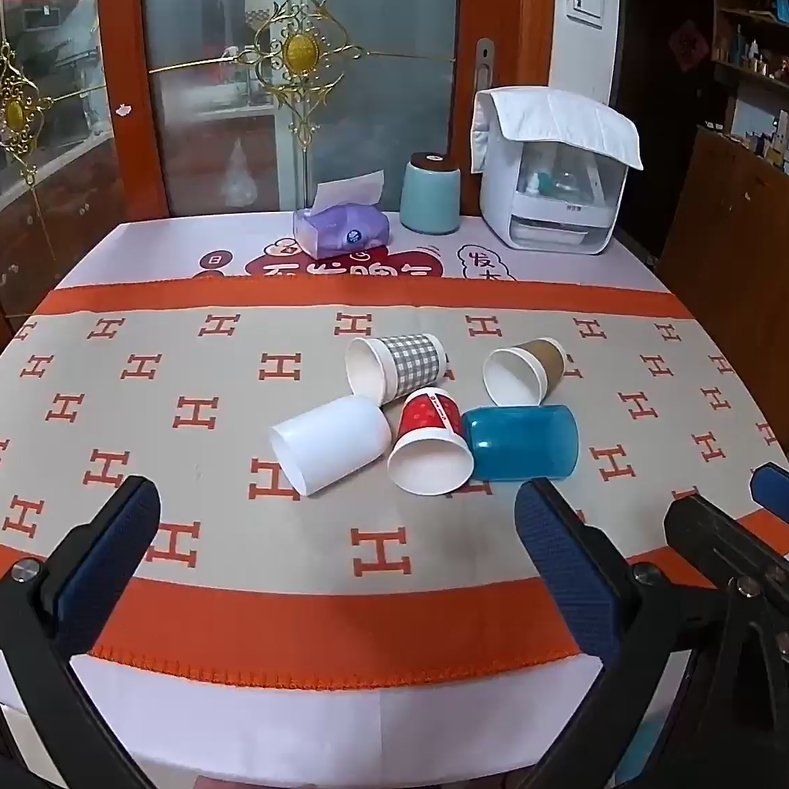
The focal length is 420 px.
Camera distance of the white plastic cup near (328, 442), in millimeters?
337 mm
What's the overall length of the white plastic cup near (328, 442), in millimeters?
100 mm
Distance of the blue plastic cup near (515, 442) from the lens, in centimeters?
33.5 cm
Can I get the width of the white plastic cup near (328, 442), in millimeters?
62 mm
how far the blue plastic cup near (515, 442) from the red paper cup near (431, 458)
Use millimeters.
75 mm
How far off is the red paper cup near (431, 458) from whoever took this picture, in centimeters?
34.1 cm
